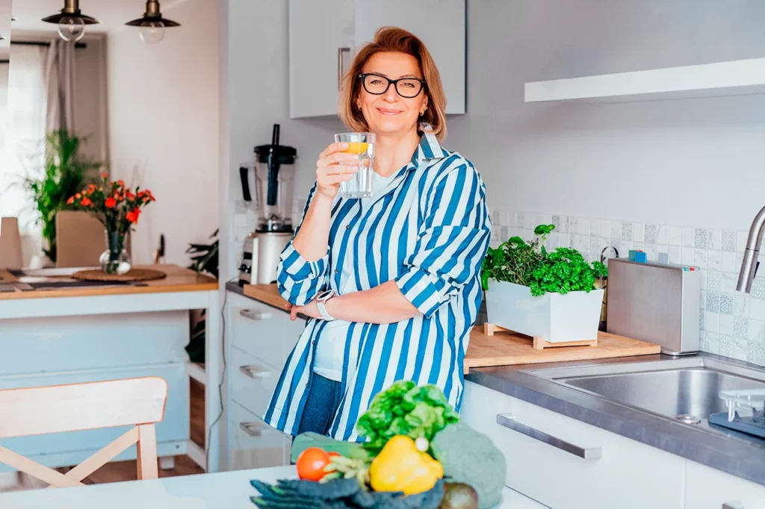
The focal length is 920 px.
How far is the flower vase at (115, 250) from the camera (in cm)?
410.9
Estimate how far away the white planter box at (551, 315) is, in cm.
221.1
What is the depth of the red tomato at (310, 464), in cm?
103.2
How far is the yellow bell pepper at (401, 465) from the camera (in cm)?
96.1
